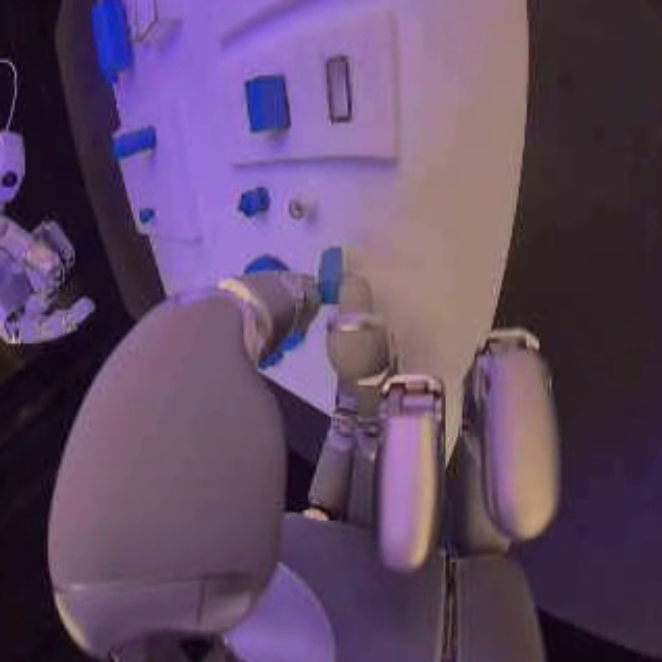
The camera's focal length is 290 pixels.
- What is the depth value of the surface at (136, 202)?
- 27.7 cm.
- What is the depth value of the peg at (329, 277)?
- 14.3 cm.
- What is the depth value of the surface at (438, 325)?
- 15.1 cm.
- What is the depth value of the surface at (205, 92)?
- 16.0 cm.
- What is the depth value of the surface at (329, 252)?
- 15.6 cm.
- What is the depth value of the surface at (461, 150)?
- 10.6 cm.
